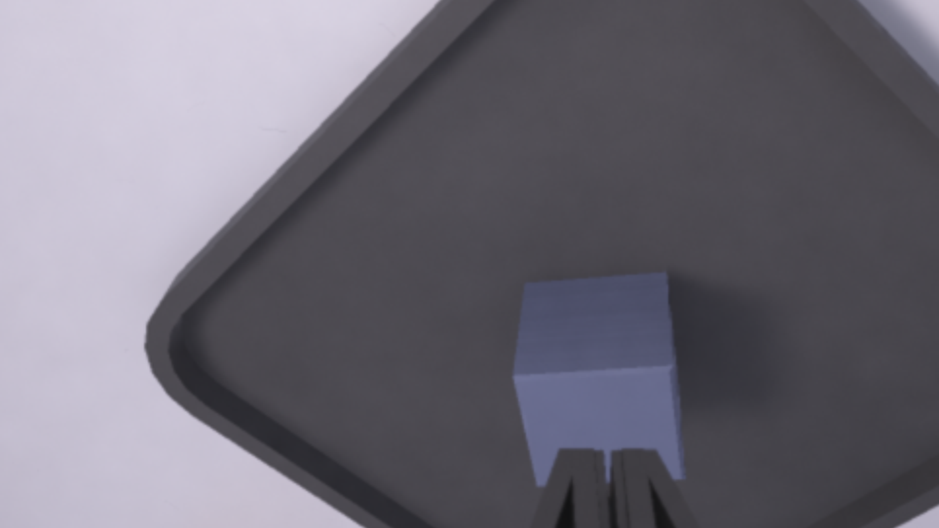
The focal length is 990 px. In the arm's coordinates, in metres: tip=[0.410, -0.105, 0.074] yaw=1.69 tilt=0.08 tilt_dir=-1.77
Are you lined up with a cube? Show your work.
Cube: pixel (599, 369)
Where the gripper would land: (610, 18)
Error right in the picture ≈ 0.001 m
Error up in the picture ≈ -0.086 m
Picture right, in the arm's axes = (cos(yaw), sin(yaw)) = (cos(1.69), sin(1.69)) = (-0.119, 0.993)
Picture up, in the arm's axes = (-sin(yaw), cos(yaw)) = (-0.993, -0.119)
Move = error right * picture right + error up * picture up = 0.001 * (-0.119, 0.993) + (-0.086) * (-0.993, -0.119) = (0.085, 0.011) m
Goal = tip + move = (0.410, -0.105) + (0.085, 0.011) = (0.495, -0.094) m
Length of the move = sqrt(0.085^2 + 0.011^2) = 0.086 m
Lined up (within 0.02 m)? 0.086 >= 0.02, so no
